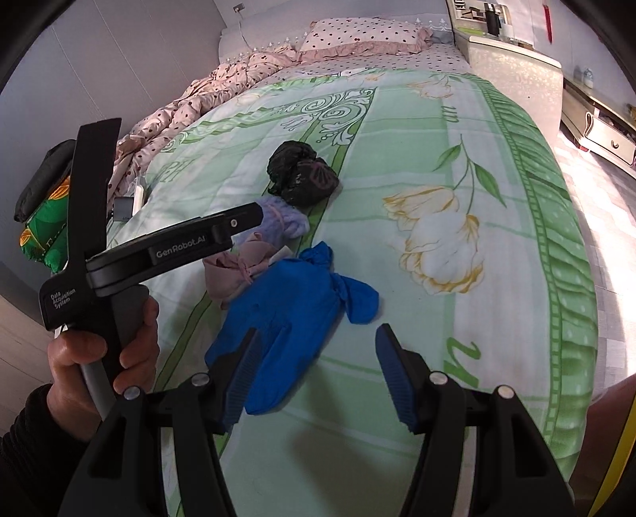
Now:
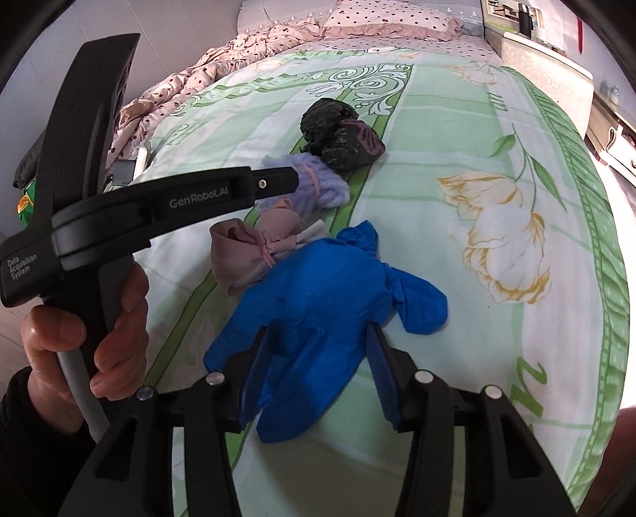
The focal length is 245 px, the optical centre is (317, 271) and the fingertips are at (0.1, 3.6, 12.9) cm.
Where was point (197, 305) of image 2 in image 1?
[197, 318]
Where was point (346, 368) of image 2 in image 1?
[306, 353]
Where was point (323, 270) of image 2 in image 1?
[284, 283]
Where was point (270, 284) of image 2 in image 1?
[250, 298]
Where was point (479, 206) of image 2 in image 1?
[416, 217]
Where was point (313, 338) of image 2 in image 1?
[281, 333]
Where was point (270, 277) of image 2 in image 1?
[250, 293]
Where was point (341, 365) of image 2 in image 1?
[303, 351]
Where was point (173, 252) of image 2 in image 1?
[175, 279]
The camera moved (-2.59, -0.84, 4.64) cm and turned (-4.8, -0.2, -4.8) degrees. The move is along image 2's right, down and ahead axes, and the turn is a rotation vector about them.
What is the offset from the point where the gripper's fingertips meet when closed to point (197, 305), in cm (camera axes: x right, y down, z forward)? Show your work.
Match in image 1: (197, 318)
Lens distortion: too large to triangulate
Estimated depth: about 17.6 cm
Right of the camera: about -9.5 cm
Down from the camera: about 2.7 cm
Offset = (right, down, depth) - fingertips = (-9.5, 2.7, 17.6) - (0.1, 3.6, 12.9) = (-9.6, -0.9, 4.7) cm
Would closing now pinch that exact spot? no
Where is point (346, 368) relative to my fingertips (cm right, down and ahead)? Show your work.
Match in image 1: (306, 353)
Lens distortion: small
With the camera's turn undone = (306, 353) rotated by (4.8, 0.2, 4.8) degrees = (301, 330)
Disparity in x = 301 - 346 = -45 px
Pixels from centre = 301 - 317 = -16 px
Depth = (focal length * move right - pixels from centre * move ahead) / disparity = (245 * (-2.59) - (-16) * 4.64) / (-45) = (-634.55 - (-74.24)) / (-45) = -560.31 / (-45) = 12.5 cm
Right of the camera: about 1.5 cm
Down from the camera: about 5.3 cm
Offset = (right, down, depth) - fingertips = (1.5, 5.3, 12.5) - (0.1, 3.6, 12.9) = (1.4, 1.7, -0.4) cm
Would closing now pinch that exact spot? maybe
